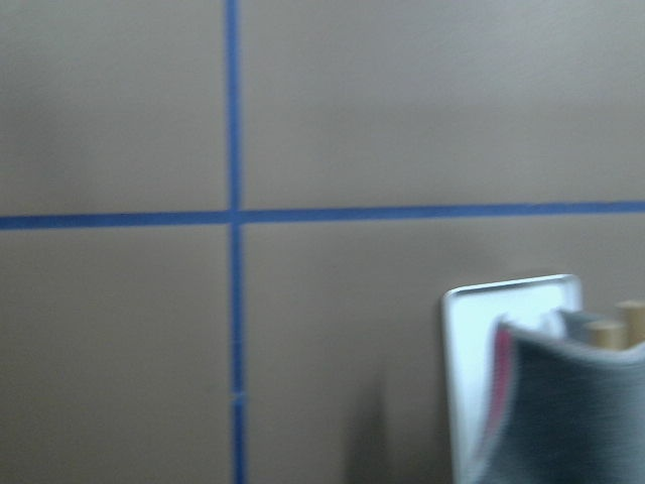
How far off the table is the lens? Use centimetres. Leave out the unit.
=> 35.1
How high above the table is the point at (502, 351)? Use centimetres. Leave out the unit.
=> 8.5
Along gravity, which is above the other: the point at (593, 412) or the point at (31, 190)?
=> point at (593, 412)
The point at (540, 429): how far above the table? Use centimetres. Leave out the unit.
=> 11.0
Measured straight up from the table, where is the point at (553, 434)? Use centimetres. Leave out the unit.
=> 11.7
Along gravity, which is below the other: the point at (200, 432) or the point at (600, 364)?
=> point at (200, 432)
